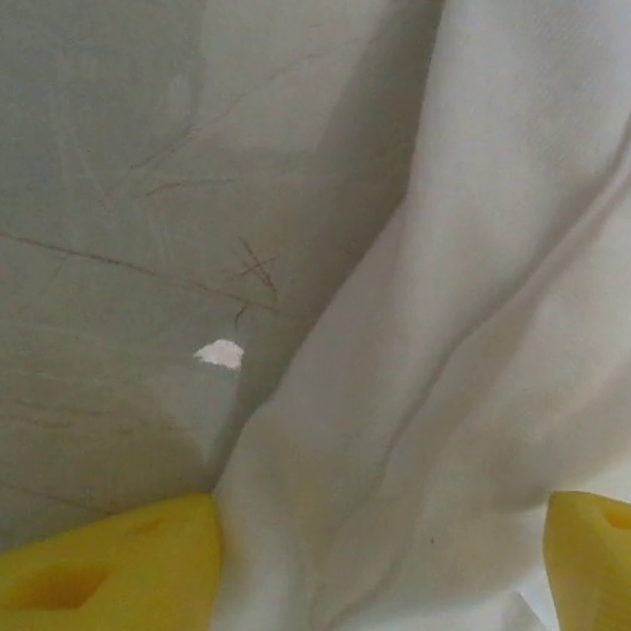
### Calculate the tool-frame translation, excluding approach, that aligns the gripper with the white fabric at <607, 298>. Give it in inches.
Go 1.5 in right and 1.2 in up.

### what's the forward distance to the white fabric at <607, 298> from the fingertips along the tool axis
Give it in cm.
1.8 cm.

